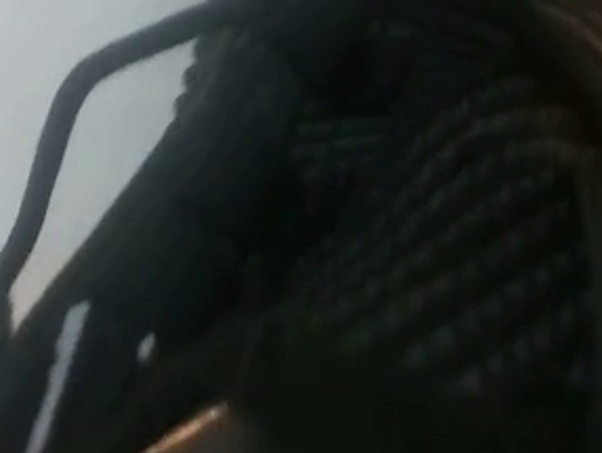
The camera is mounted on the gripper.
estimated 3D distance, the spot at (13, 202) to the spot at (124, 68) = 3cm
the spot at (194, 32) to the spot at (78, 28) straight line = 2cm
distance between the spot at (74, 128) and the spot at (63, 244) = 2cm
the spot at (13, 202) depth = 22cm
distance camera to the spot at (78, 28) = 22cm
